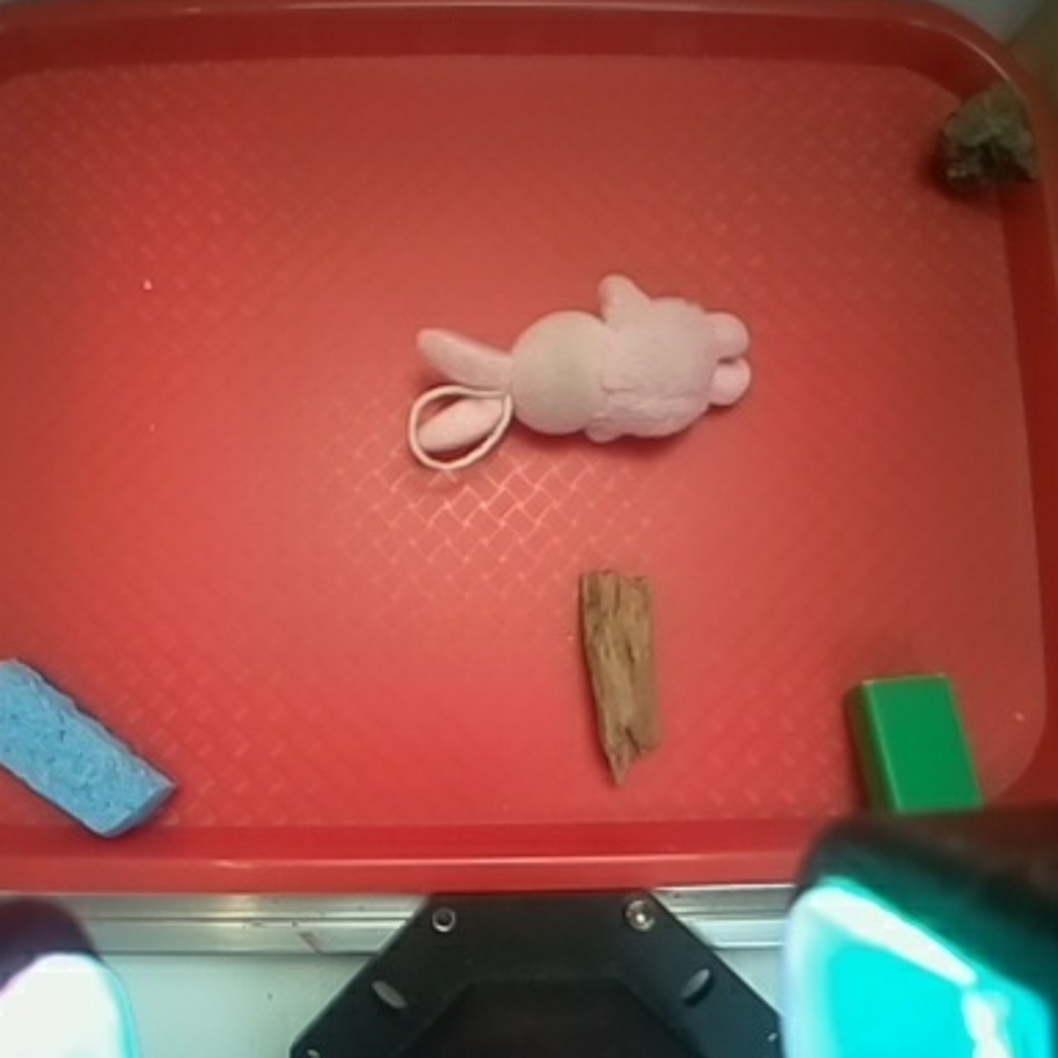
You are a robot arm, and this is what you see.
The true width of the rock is 3.0 cm.
